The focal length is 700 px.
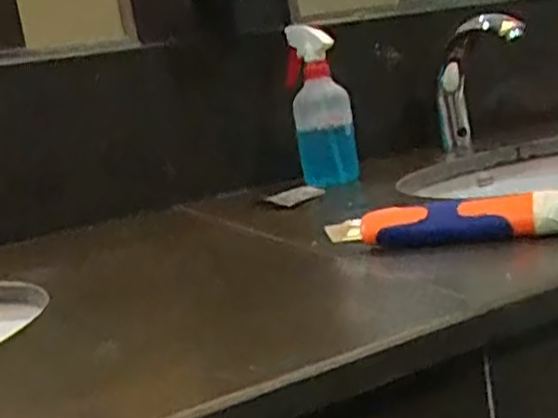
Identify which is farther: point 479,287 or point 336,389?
point 479,287

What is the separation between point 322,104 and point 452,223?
16.22 inches

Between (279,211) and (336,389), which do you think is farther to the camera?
(279,211)

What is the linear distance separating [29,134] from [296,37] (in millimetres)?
350

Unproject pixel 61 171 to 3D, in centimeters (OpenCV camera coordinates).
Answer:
(-27.6, -4.7, 89.2)

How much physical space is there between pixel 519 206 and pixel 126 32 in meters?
0.560

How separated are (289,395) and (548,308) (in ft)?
0.505

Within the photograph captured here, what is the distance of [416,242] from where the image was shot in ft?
1.547

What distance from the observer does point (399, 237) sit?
1.560ft

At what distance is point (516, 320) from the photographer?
355mm

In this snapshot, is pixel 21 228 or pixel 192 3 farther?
pixel 21 228

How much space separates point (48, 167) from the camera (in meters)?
0.889

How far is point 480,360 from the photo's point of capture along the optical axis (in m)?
0.352

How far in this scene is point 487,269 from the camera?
47.2 centimetres

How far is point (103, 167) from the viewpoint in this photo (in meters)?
0.879

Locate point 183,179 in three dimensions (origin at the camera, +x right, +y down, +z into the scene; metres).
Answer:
(-0.125, -0.038, 0.917)

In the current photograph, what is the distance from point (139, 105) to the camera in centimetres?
82.4

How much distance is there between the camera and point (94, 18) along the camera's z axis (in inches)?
33.97

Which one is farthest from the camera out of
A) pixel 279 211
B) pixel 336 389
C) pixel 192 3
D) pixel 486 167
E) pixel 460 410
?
pixel 486 167

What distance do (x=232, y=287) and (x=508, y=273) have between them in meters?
0.206

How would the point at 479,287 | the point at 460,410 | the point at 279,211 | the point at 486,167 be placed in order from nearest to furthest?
the point at 460,410
the point at 479,287
the point at 279,211
the point at 486,167

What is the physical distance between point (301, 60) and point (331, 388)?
0.547m

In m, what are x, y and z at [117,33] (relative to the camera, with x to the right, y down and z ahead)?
(-0.195, -0.212, 0.846)
